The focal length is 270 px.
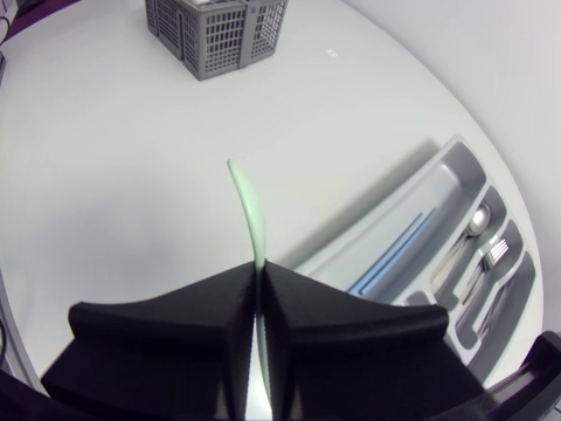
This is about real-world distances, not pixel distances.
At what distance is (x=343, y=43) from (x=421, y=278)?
1.506ft

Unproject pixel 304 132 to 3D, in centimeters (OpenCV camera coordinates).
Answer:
(3.2, -10.0, 33.3)

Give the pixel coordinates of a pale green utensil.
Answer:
(248,211)

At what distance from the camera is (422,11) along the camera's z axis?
0.43 m

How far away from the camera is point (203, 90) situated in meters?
0.33

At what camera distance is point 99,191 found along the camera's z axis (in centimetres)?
24.5

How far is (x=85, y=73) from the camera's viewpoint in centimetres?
30.1

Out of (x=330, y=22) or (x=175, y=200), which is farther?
(x=330, y=22)

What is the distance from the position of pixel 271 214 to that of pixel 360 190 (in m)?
0.12

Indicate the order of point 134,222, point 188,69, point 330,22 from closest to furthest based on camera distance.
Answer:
point 134,222 → point 188,69 → point 330,22

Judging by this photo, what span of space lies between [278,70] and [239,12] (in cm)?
12.3

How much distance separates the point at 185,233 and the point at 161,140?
0.392ft

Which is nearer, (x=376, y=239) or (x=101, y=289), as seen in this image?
(x=101, y=289)

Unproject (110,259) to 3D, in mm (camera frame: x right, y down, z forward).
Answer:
(-169, 51, 224)

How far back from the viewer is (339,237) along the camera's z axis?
24.2cm

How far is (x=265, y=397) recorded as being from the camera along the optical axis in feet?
0.68

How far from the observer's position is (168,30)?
31.3cm

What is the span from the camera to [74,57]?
31.0 cm
